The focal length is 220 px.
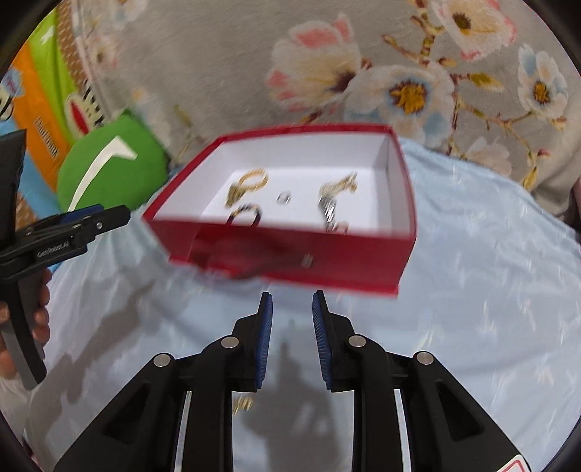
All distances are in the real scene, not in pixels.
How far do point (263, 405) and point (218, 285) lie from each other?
154mm

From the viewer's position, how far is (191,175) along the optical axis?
1.126 feet

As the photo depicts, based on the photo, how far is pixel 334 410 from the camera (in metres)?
0.15

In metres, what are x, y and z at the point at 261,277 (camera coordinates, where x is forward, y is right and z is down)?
(0.269, -0.037, 0.041)

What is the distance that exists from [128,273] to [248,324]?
33.0 cm

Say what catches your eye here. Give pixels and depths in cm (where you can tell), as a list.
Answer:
- green plush cushion [109, 163]: 40.2 cm
- small silver ring [284, 198]
- black bead bracelet [247, 214]
- gold bangle [254, 179]
- metal watch band [329, 208]

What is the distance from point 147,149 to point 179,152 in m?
0.09

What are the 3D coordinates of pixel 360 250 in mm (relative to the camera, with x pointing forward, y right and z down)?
(186, 59, 5)

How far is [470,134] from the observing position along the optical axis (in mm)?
296

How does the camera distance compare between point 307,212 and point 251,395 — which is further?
point 307,212

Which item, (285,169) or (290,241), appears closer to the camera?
(290,241)

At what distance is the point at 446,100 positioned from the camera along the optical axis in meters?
0.27

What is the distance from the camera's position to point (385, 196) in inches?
12.73

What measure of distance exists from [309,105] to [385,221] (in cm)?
25.8

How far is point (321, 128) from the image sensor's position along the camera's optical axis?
0.34 meters

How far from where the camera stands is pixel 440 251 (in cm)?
25.7

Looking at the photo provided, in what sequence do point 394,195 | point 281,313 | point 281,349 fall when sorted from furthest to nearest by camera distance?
point 394,195 > point 281,313 > point 281,349

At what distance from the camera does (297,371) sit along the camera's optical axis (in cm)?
18.2
